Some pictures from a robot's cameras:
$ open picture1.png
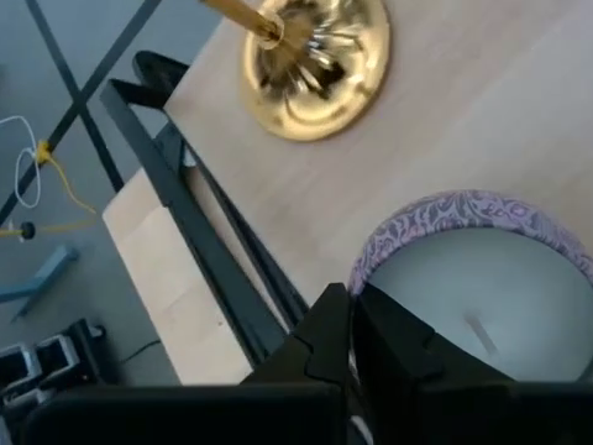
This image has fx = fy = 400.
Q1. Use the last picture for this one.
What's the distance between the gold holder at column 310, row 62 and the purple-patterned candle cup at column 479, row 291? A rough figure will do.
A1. about 4 inches

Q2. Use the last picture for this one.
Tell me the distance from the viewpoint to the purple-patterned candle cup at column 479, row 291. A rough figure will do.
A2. about 4 inches

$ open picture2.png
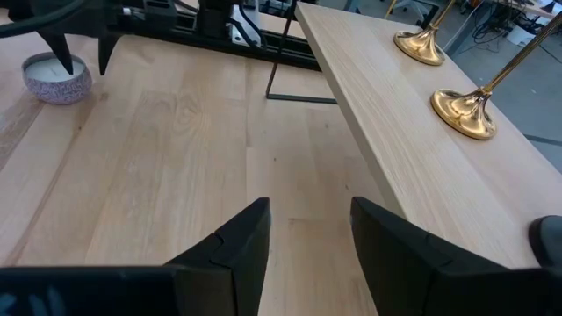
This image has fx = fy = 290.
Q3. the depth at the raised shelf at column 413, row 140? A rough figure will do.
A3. about 9 inches

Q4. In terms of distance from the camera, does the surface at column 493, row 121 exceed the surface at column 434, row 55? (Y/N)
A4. N

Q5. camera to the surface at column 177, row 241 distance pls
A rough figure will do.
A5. about 11 inches

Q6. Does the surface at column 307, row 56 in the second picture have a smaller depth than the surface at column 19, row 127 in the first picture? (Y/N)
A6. Y

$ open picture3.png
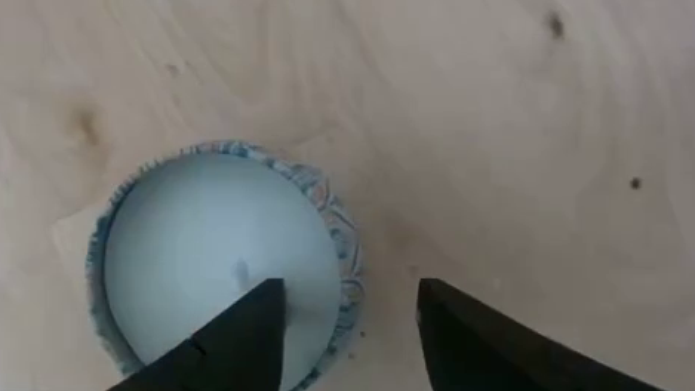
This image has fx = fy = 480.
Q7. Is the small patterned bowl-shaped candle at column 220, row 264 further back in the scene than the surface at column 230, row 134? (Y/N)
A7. N

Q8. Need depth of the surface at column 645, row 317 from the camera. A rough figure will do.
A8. about 5 inches

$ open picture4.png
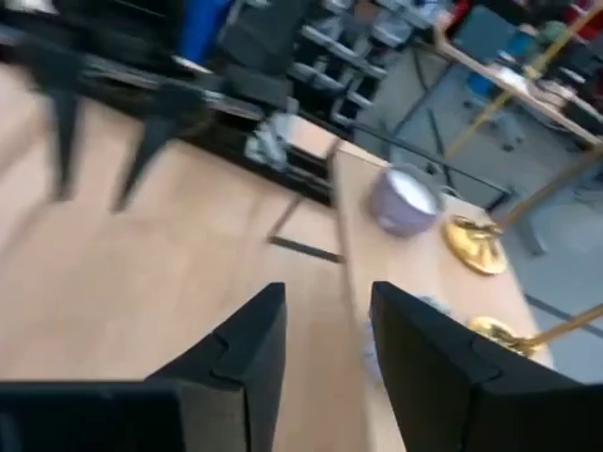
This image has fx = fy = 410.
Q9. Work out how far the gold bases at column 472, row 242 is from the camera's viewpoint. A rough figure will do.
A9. about 15 inches

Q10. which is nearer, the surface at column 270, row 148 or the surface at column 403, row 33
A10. the surface at column 270, row 148

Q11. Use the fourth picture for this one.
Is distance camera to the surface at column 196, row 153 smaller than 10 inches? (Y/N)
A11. N

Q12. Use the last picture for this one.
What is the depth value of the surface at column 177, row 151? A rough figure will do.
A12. about 19 inches

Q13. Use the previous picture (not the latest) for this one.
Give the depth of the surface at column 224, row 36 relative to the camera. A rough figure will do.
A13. about 5 inches

